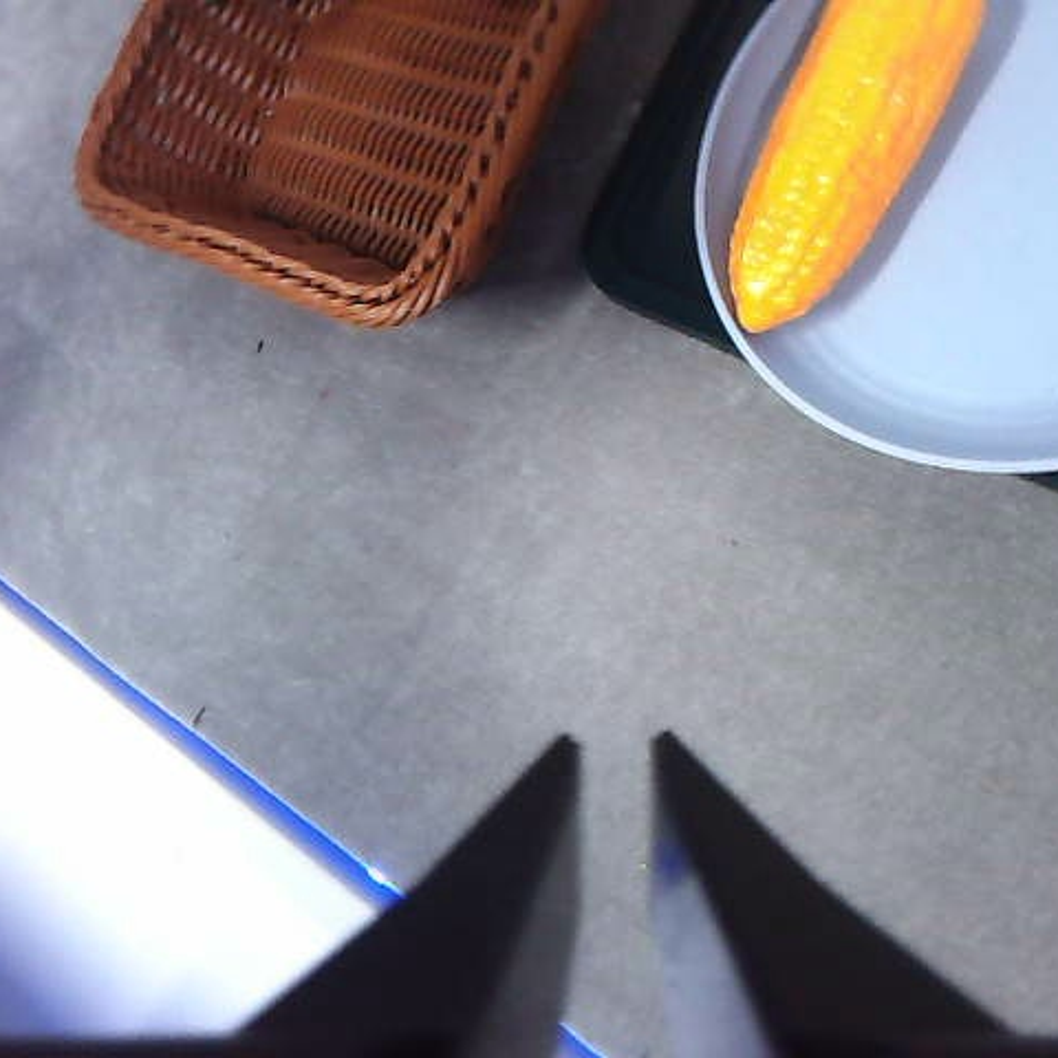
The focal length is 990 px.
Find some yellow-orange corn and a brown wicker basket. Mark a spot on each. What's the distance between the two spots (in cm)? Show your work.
Yellow-orange corn: at (880, 71), depth ≈ 29.5 cm
Brown wicker basket: at (320, 148), depth ≈ 42.1 cm
Difference in the image plane ≈ 20.3 cm
Depth difference = 42.1 - 29.5 = 12.6 cm
Total distance = sqrt(difference in the image plane^2 + depth difference^2) = sqrt(20.3^2 + 12.6^2) = 23.9 cm
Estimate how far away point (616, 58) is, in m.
0.390
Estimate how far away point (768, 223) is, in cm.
30.4
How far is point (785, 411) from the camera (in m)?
0.338
